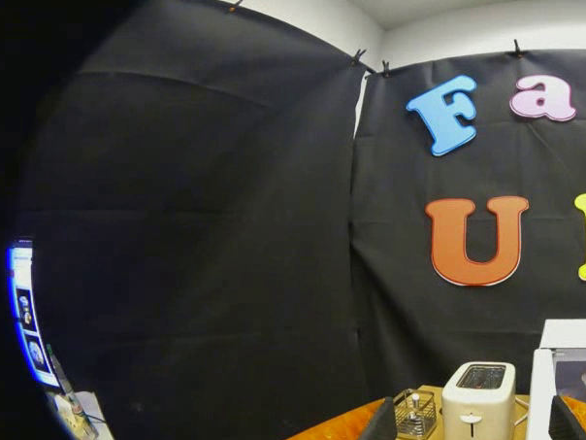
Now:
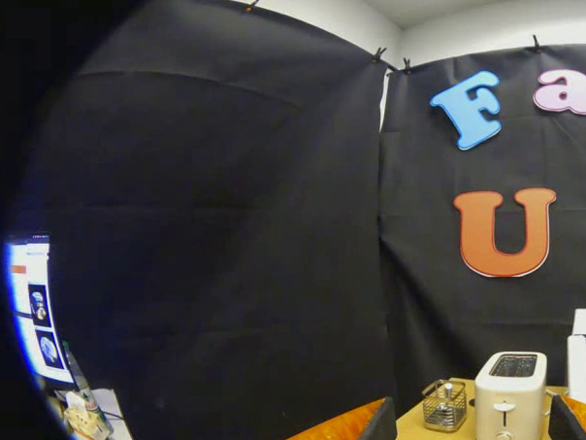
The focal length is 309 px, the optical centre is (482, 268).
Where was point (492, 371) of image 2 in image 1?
[460, 382]
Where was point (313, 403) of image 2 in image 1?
[287, 410]
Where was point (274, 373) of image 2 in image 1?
[247, 380]
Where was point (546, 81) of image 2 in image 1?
[524, 86]
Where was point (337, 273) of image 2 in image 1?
[308, 280]
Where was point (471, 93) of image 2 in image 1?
[447, 98]
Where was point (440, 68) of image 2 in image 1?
[419, 71]
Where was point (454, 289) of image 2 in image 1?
[424, 298]
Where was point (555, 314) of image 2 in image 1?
[525, 323]
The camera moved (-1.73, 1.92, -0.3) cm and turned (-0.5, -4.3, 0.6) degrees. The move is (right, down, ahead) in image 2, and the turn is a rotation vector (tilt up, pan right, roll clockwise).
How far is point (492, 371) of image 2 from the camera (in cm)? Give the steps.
Match in image 1: (460, 382)
Lens distortion: too large to triangulate
Depth by eye ≈ 52.1 cm
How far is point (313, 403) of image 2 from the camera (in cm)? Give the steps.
Match in image 1: (287, 410)
Lens distortion: too large to triangulate
Depth by eye ≈ 71.2 cm
